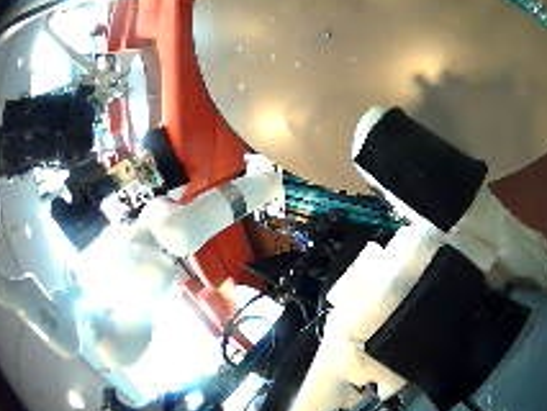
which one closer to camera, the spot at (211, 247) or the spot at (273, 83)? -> Pretty sure it's the spot at (273, 83).
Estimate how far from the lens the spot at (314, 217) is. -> The spot at (314, 217) sits about 20.3 inches away.
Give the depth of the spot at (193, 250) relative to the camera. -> The depth is 15.4 inches.
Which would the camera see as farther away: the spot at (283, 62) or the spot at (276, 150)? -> the spot at (276, 150)
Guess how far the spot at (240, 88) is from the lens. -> Somewhere near 15.9 inches.
